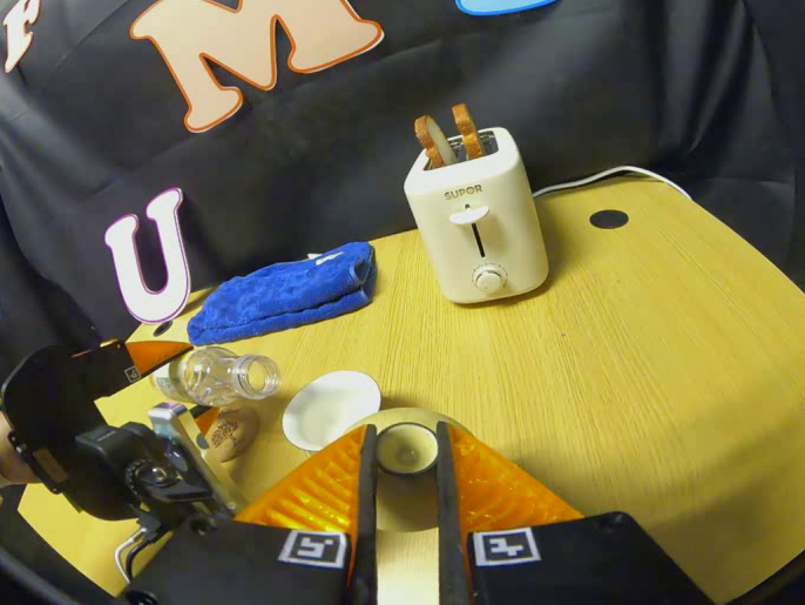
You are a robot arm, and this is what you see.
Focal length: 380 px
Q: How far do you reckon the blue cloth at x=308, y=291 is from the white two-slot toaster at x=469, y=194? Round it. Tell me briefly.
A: Somewhere around 29 centimetres.
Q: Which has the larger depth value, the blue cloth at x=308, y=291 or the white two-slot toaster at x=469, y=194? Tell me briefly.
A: That would be the blue cloth.
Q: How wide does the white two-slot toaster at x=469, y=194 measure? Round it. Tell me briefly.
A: Something like 12 centimetres.
